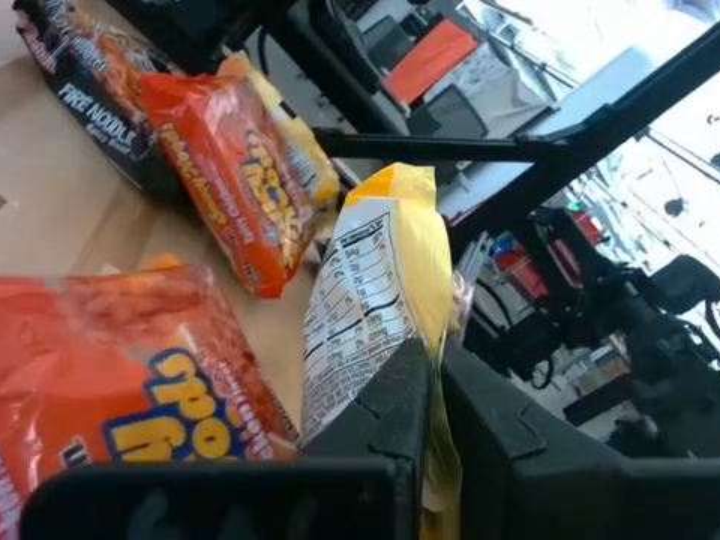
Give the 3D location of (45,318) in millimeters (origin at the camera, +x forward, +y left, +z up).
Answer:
(146, 92, -14)

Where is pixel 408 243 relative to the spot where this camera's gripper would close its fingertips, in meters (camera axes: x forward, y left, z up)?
(0.005, 0.004, 0.026)

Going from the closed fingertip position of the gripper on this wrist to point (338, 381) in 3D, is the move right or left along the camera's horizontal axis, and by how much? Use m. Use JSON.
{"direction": "left", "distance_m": 0.021}

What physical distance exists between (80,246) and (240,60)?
0.185 meters

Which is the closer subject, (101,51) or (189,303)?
(189,303)

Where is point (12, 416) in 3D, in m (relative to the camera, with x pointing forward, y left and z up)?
(0.125, 0.087, -0.037)

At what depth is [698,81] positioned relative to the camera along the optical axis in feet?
1.617

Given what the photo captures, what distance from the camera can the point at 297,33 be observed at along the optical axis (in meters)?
0.825

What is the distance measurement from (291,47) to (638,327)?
0.694 m

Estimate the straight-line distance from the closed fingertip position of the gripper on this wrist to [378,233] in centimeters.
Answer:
3.3

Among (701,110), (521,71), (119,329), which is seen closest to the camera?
(119,329)

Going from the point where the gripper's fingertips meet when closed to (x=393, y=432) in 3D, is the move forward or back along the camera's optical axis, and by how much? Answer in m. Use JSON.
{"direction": "back", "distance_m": 0.044}

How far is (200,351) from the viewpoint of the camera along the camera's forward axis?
17.4 centimetres

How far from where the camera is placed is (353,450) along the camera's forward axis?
60 mm

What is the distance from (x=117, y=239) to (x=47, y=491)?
22.8 centimetres

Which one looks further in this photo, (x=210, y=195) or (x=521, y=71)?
(x=521, y=71)

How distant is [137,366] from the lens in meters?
0.155

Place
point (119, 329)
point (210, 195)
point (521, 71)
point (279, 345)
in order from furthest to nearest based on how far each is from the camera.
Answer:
point (521, 71) → point (279, 345) → point (210, 195) → point (119, 329)

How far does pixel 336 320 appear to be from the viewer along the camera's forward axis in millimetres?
117

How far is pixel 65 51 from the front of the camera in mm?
267

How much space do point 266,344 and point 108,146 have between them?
0.138m

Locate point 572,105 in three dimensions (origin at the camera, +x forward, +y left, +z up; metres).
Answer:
(4.093, -1.832, 1.416)

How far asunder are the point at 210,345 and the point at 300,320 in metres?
0.151

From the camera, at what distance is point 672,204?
4.176m

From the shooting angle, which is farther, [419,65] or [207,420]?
[419,65]

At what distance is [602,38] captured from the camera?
4139 mm

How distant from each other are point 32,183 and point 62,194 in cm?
1.3
